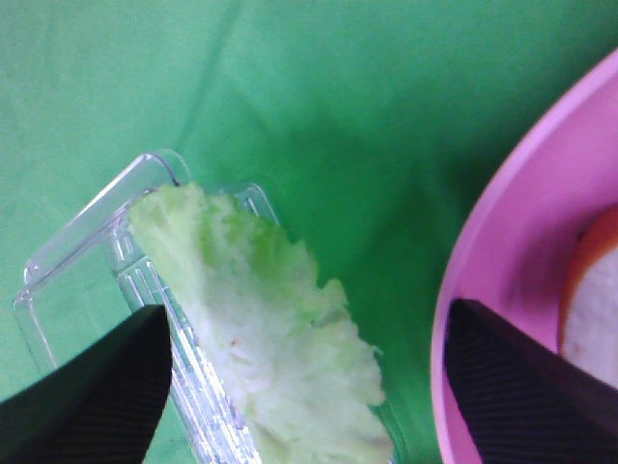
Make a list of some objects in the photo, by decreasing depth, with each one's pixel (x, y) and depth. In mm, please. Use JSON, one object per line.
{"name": "clear plastic container", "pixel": [90, 275], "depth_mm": 272}
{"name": "pale green lettuce leaf", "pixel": [288, 351], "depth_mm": 126}
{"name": "pink bowl", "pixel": [512, 253], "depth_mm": 118}

